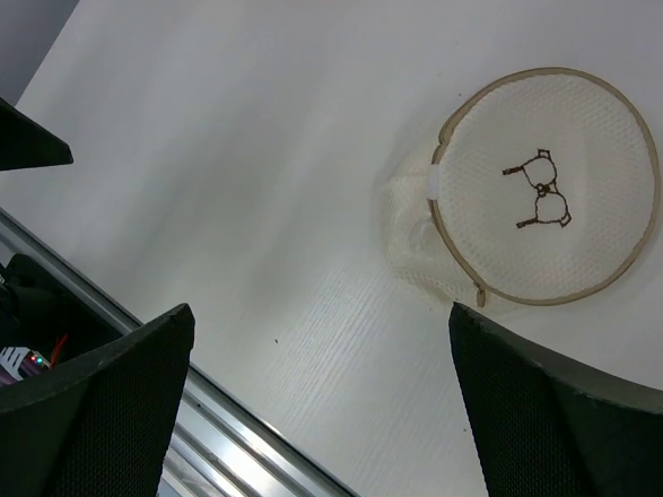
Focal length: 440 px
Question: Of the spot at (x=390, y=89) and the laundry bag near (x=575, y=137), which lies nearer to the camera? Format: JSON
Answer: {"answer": "laundry bag near (x=575, y=137)"}

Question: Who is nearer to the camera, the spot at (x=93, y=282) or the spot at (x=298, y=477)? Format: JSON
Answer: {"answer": "spot at (x=298, y=477)"}

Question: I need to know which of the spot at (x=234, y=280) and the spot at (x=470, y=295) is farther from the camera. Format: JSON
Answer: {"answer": "spot at (x=234, y=280)"}

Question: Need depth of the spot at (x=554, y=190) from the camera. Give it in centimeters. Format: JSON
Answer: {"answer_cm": 31}

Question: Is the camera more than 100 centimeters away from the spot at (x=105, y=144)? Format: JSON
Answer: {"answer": false}

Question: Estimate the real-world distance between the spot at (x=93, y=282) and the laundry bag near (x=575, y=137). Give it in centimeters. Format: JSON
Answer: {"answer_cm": 48}

